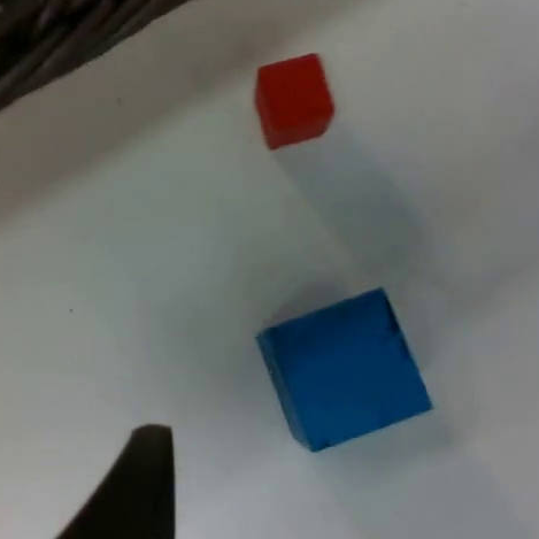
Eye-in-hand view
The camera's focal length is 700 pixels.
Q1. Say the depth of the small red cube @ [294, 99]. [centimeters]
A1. 30.1 cm

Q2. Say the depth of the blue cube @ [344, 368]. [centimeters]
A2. 26.2 cm

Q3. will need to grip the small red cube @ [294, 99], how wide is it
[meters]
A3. 0.034 m

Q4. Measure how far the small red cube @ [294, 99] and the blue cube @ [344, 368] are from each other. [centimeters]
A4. 11.8 cm

